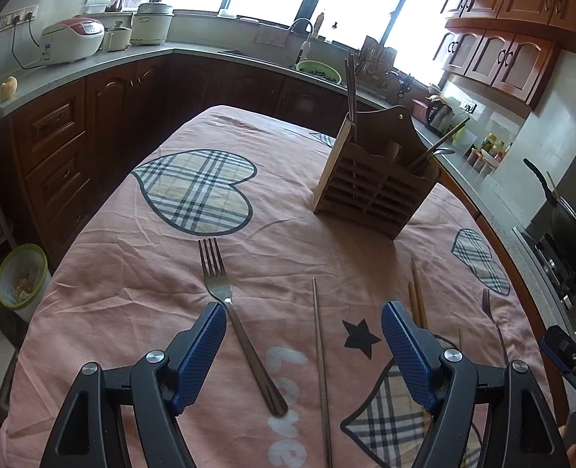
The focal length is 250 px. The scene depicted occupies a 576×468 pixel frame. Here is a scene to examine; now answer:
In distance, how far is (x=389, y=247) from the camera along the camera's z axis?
0.390 m

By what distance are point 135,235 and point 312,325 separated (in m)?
0.217

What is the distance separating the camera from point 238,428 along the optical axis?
15.7 cm

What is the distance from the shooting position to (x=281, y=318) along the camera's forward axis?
0.246 m

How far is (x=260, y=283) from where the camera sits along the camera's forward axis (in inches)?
10.66

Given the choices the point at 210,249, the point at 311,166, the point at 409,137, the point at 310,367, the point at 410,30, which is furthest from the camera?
the point at 410,30

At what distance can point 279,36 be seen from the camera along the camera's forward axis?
56.91 inches

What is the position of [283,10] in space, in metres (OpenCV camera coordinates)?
(-0.055, -1.610, 1.366)

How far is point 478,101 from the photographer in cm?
133.8

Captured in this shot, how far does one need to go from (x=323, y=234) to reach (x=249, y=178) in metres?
0.149

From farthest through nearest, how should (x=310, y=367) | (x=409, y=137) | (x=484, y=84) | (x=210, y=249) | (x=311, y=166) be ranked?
(x=484, y=84)
(x=311, y=166)
(x=409, y=137)
(x=210, y=249)
(x=310, y=367)

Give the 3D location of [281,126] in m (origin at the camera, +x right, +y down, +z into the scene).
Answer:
(-0.018, -0.273, 0.625)

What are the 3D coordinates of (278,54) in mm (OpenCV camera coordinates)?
(-78, -1261, 1525)

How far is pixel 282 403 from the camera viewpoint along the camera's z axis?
0.182 meters

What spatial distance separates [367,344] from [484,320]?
0.249 meters

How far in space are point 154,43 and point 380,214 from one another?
1635 mm

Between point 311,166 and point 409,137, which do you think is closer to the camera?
point 409,137

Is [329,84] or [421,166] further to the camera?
[329,84]

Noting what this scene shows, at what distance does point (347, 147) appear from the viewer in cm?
32.4

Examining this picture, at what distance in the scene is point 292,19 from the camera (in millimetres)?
1407

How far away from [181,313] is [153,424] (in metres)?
0.183

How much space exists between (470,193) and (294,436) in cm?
89.2

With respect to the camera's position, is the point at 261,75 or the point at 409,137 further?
the point at 261,75
